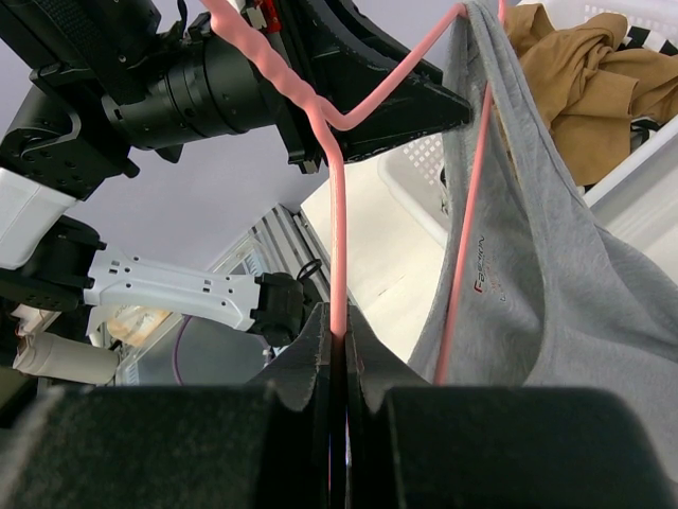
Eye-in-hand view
the point at <427, 103> z distance from camera:
0.22 m
the point at <65, 309> depth from viewpoint:
0.44 m
the point at <429, 212> range from camera:
0.54 m
range the point at <109, 16> to the point at <208, 374>:
0.67 m
which nearer the point at <372, 196> or the point at <363, 329>:
The point at <363, 329>
the point at <208, 374> range from camera:
0.76 m
